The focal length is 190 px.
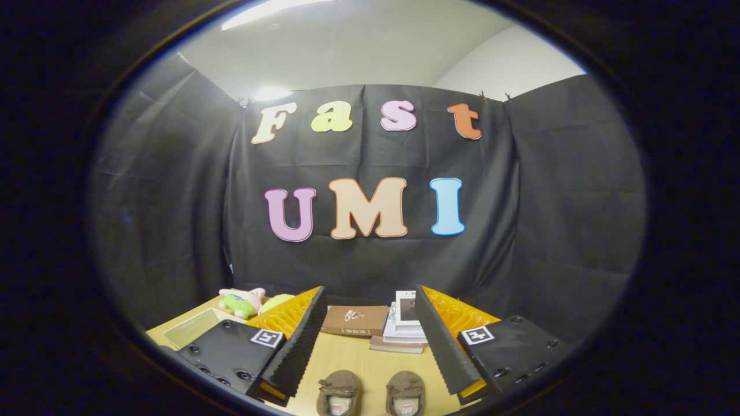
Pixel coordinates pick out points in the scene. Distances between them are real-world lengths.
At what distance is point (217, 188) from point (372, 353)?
120.1 centimetres

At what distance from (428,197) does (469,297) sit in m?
0.638

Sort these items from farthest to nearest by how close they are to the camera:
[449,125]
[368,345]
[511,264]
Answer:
[449,125] > [511,264] > [368,345]

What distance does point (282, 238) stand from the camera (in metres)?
0.910

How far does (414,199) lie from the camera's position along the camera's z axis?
2.935 ft

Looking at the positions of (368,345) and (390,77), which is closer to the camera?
(368,345)

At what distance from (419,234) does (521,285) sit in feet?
2.136

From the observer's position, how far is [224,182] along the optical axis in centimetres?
88.2

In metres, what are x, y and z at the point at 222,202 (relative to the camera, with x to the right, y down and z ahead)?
(-0.920, -0.088, 0.873)

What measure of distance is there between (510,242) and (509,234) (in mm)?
53

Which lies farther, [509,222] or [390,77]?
[390,77]

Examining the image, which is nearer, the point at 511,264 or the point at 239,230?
the point at 511,264

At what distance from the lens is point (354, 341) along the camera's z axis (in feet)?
1.568

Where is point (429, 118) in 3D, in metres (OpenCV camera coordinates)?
(0.313, -0.628, 0.914)

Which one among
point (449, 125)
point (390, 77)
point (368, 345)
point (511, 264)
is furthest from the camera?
point (390, 77)

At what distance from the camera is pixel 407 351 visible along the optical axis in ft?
1.301

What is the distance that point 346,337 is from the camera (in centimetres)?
50.2

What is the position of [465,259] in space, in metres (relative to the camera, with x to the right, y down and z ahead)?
(0.439, 0.247, 0.824)

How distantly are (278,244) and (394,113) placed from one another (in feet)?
3.445

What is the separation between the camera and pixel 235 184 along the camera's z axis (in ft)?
3.019

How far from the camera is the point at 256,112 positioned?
3.231ft

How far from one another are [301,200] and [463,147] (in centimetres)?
92.3

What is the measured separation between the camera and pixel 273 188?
93.4cm
